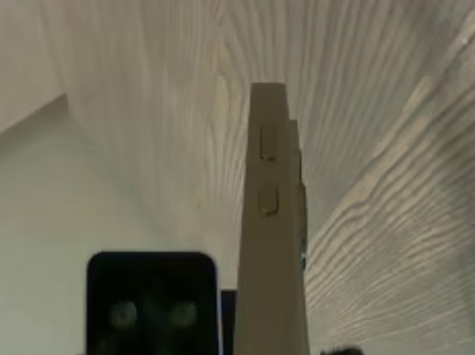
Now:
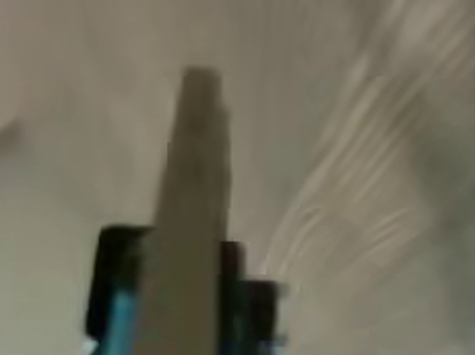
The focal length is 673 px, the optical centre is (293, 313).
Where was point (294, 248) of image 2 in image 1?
[337, 245]
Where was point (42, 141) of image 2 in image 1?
[85, 118]
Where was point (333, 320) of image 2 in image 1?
[365, 320]
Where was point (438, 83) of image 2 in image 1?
out of view
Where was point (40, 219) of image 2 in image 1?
[78, 194]
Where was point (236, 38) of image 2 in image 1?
[298, 45]
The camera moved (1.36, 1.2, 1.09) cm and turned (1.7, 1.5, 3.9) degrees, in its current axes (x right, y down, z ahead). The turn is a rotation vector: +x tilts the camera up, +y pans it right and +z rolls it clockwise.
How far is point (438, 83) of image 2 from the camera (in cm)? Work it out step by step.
Same point in image 1: out of view, so can't triangulate
Estimated depth ≈ 26.6 cm
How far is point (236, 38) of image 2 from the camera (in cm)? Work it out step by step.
Same point in image 1: (298, 45)
Lens distortion: small
Without the rotation = (298, 45) rotated by (-1.7, -1.5, -3.9) degrees = (263, 69)
Shift in y = 69 - 38 = 31 px
Pixels from centre = 69 - 313 = -244 px
Depth = (focal length · move down - pixels from centre · move ahead) / shift = (673 · 1.2 - (-244) · 1.09) / 31 = (807.6 - (-265.96)) / 31 = 1073.56 / 31 = 34.6 cm
